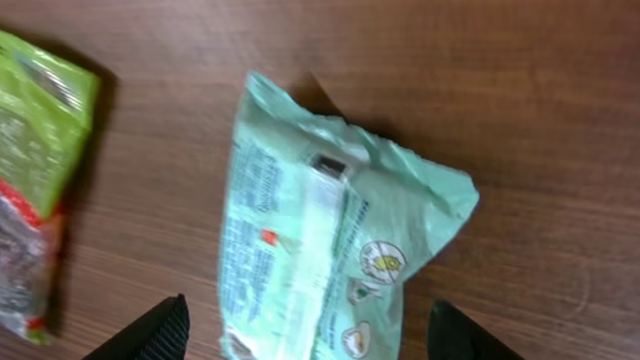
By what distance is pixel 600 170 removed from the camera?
0.121 metres

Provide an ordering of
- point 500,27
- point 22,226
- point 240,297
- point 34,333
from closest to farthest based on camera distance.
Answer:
point 500,27
point 240,297
point 22,226
point 34,333

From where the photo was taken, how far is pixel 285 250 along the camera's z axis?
0.132 metres

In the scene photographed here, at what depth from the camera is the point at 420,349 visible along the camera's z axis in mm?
157

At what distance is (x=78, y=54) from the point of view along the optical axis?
0.182 metres

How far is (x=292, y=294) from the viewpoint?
0.441ft

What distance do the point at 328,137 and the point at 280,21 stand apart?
2.00 inches

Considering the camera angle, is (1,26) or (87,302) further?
(87,302)

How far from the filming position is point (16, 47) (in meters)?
0.178

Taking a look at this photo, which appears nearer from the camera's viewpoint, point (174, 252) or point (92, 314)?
point (174, 252)

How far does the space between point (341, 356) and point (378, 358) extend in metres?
0.012

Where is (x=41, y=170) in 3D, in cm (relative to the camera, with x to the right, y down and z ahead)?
(-13.8, -0.5, 19.4)

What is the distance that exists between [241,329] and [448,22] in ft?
0.419

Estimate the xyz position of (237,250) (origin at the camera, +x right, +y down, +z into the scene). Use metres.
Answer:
(-0.029, 0.025, 0.143)

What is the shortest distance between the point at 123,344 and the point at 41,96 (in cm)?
16.9

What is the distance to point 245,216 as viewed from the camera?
0.451 feet

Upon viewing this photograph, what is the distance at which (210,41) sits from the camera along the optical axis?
15.6 cm

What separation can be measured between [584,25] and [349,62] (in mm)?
69

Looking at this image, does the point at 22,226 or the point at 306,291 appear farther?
the point at 22,226

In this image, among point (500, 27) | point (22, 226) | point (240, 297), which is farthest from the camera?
point (22, 226)

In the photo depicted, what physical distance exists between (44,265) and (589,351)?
0.253 m

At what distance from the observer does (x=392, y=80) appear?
0.135m

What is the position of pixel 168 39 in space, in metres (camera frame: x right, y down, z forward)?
(-0.063, -0.058, 0.163)
